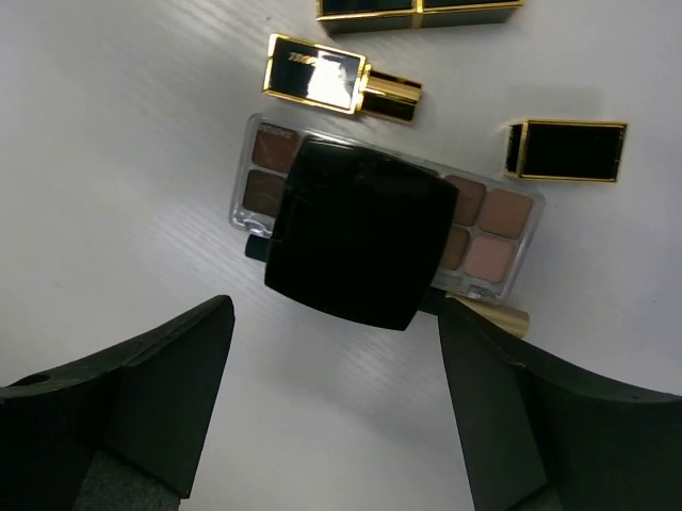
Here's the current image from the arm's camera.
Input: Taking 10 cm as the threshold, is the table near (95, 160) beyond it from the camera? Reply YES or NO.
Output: YES
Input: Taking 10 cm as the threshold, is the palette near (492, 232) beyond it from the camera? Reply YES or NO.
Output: YES
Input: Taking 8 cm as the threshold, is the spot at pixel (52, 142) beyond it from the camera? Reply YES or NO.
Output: YES
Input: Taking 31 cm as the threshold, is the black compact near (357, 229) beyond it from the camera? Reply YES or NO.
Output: NO
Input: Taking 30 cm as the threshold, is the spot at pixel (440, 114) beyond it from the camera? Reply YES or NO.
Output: NO
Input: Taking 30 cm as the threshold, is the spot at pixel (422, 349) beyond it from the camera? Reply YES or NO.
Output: NO
